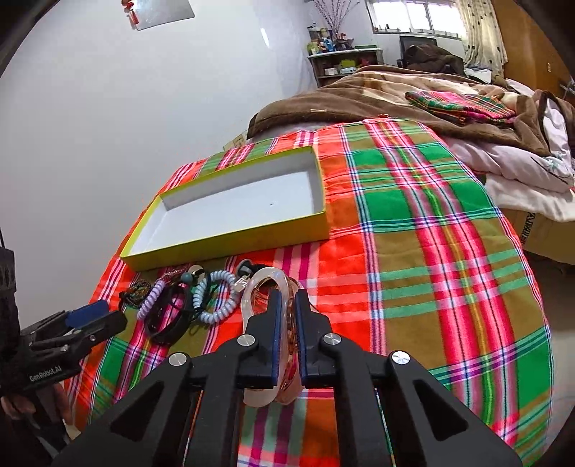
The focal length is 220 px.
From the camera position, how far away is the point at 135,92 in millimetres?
632

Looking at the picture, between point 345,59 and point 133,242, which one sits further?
point 345,59

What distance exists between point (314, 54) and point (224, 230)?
235.0cm

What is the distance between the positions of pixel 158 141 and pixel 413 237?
1.06 metres

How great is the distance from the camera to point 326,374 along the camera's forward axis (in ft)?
0.20

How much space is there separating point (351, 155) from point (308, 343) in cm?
29.6

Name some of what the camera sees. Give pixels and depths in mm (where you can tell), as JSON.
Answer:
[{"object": "purple coil hair tie", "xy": [151, 297]}, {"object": "black band", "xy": [165, 319]}, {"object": "plaid cloth", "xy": [413, 269], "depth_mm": 157}, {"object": "light blue coil tie", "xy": [215, 297]}, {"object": "empty yellow box", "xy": [230, 241], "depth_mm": 211}]

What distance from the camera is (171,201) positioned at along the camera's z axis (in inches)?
13.72

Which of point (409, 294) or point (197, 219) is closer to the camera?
point (409, 294)

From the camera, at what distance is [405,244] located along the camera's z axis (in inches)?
6.85

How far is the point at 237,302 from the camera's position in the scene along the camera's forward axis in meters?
0.18

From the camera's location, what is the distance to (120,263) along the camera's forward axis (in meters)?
0.29

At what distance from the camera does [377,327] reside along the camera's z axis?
0.14 metres

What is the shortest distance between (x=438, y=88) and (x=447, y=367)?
3.672ft

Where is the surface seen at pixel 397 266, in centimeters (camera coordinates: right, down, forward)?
(9.1, 2.1, 16.4)

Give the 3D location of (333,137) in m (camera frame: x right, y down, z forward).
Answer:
(0.085, -0.183, 0.357)

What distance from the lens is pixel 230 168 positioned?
31.3 centimetres

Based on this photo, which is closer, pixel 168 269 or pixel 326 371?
pixel 326 371
